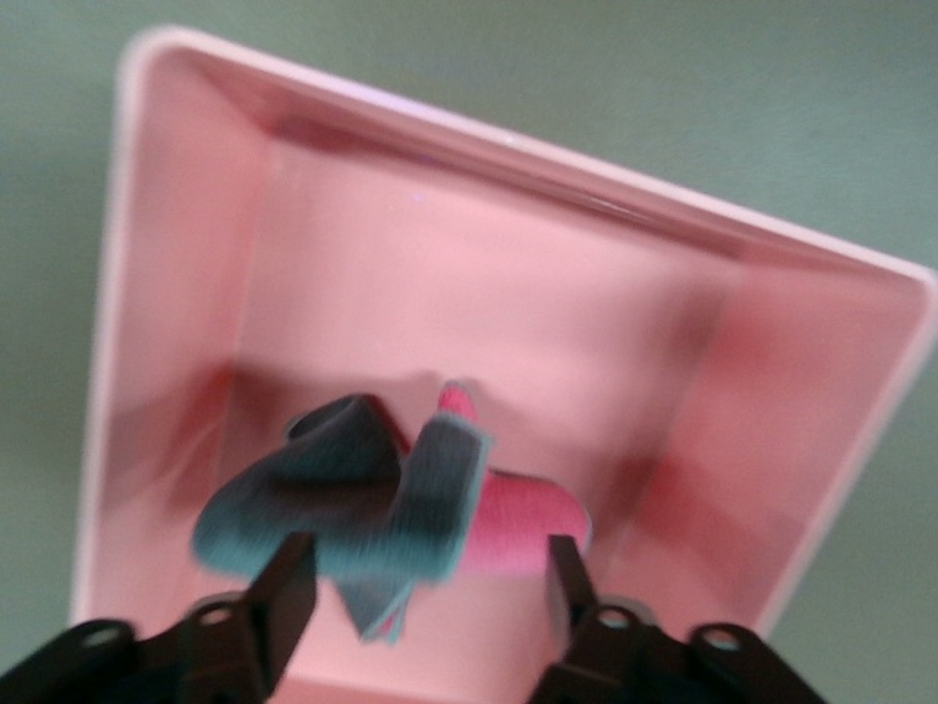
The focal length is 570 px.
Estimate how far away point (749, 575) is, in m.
0.22
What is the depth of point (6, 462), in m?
0.28
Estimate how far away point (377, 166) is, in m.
0.24
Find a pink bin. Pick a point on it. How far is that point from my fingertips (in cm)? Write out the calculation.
Where the fingertips would meet: at (435, 561), depth ≈ 16.4 cm
Pink bin: at (692, 358), depth ≈ 28.4 cm
Ahead = object depth - fingertip depth = 28.4 - 16.4 = 12.0 cm
Right of the fingertips ≈ 12.1 cm
Down from the fingertips ≈ -5.8 cm
Straight-line distance = √(ahead² + right² + down²) = √(12.0² + 12.1² + (-5.8)²) = 18.0 cm
